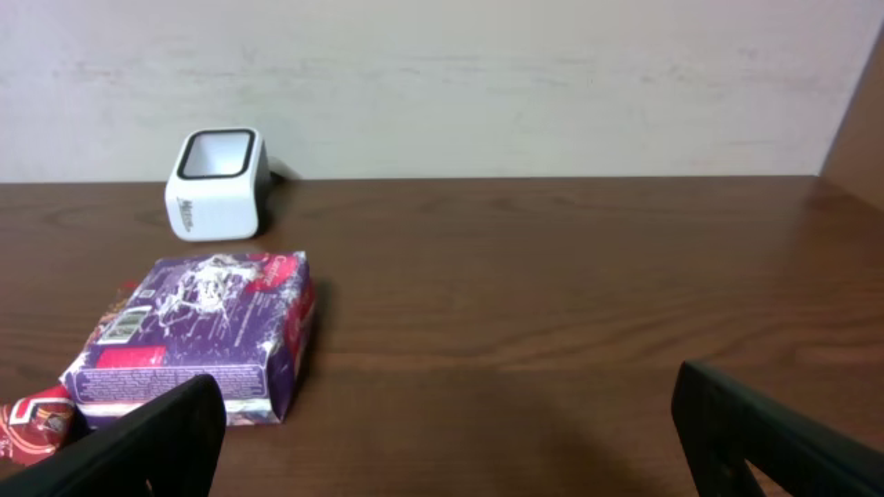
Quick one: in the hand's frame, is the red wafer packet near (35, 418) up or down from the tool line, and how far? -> down by 0.116 metres
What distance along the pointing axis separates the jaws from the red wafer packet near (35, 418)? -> around 0.109 metres
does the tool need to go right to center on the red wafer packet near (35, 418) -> no
